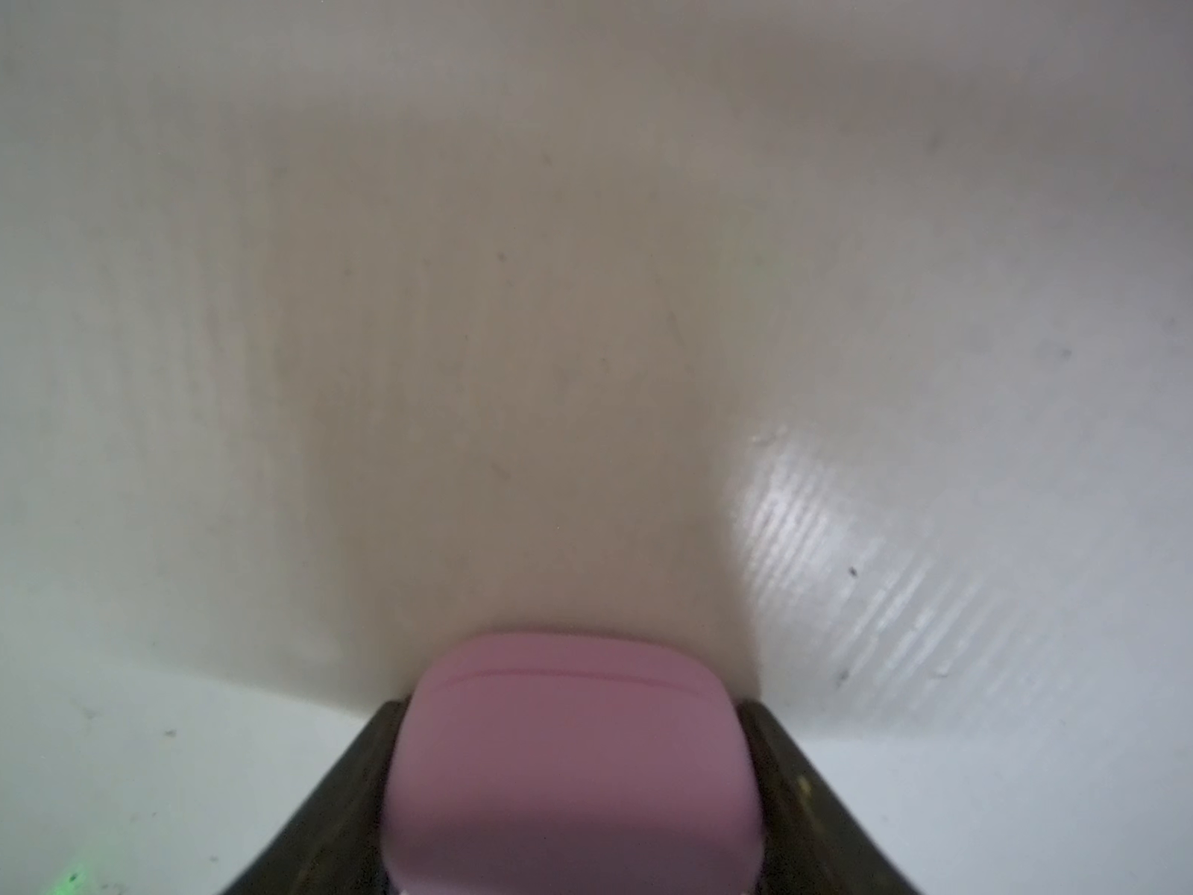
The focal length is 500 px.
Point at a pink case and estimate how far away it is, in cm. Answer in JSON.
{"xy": [573, 775], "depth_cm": 6.8}
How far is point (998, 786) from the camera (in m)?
0.101
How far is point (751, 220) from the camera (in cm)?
5.9
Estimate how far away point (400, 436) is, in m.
0.072
